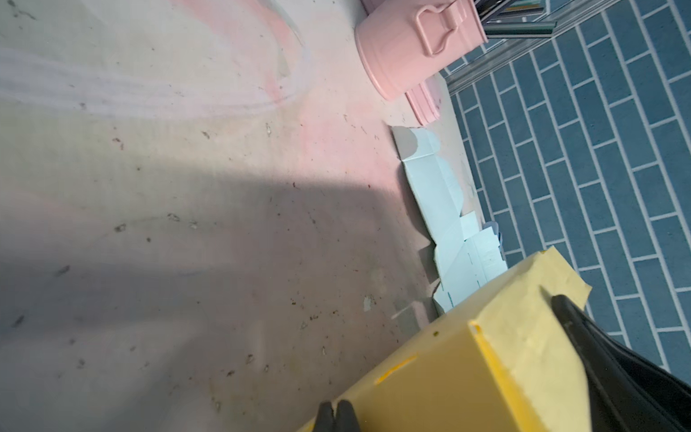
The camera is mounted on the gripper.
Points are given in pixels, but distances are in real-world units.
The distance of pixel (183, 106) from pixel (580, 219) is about 30 in.
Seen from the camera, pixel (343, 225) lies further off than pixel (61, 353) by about 6 in.
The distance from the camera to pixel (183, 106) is 6 in.
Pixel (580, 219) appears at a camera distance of 26 in.
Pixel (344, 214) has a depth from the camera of 9 in.
